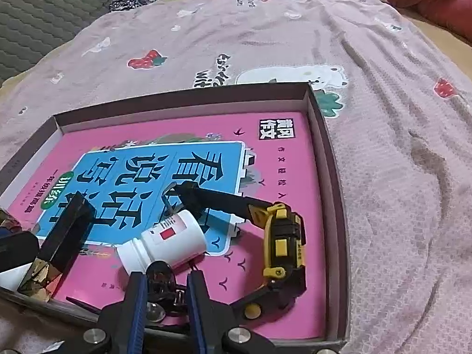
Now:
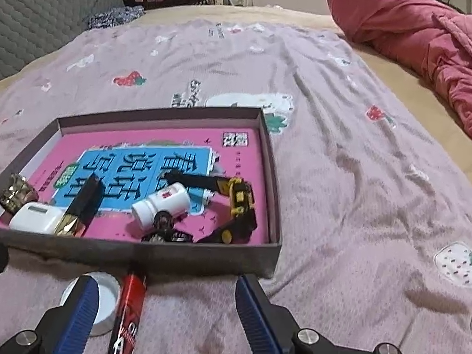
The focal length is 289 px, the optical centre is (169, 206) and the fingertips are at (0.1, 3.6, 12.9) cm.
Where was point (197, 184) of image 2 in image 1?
[221, 206]
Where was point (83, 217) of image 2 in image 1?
[59, 260]
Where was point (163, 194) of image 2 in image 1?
[163, 232]
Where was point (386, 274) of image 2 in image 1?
out of view
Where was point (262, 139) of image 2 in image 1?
[313, 127]
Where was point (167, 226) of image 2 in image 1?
[165, 288]
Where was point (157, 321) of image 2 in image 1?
out of view
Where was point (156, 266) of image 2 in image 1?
[150, 345]
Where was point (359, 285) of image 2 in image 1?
out of view
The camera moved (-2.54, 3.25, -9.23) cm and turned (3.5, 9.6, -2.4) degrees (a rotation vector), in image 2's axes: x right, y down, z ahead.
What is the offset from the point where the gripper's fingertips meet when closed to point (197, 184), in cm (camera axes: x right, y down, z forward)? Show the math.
In image 1: (221, 206)
Lens distortion: small
With the camera's turn undone = (221, 206) rotated by (-3.5, -9.6, 2.4) degrees = (172, 225)
Disparity in y = 225 - 184 = 41 px
Pixels from centre = 225 - 206 = 19 px
Depth = (focal length × move down - pixels from centre × move ahead) / disparity = (289 × 3.25 - 19 × (-9.23)) / 41 = (939.25 - (-175.37)) / 41 = 1114.62 / 41 = 27.2 cm
Right of the camera = (x - centre x) × depth / focal length = (197 - 169) × 27.2 / 289 = 2.6 cm
Down from the camera = (y - centre y) × depth / focal length = (184 - 206) × 27.2 / 289 = -2.1 cm
Offset = (right, down, depth) - fingertips = (2.6, -2.1, 27.2) - (0.1, 3.6, 12.9) = (2.5, -5.7, 14.3) cm
Would closing now pinch that exact spot? no
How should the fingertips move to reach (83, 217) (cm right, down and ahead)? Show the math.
In image 1: (59, 260)
Lens distortion: small
With the camera's turn undone = (59, 260) rotated by (-3.5, -9.6, 2.4) degrees = (-6, 278)
Disparity in x = -6 - 83 = -89 px
Pixels from centre = -6 - 169 = -175 px
Depth = (focal length × move right - pixels from centre × move ahead) / disparity = (289 × (-2.54) - (-175) × (-9.23)) / (-89) = (-734.06 - 1615.25) / (-89) = -2349.31 / (-89) = 26.4 cm
Right of the camera ≈ -8.1 cm
Down from the camera ≈ 1.0 cm
Offset = (right, down, depth) - fingertips = (-8.1, 1.0, 26.4) - (0.1, 3.6, 12.9) = (-8.2, -2.6, 13.5) cm
Would closing now pinch that exact spot? no
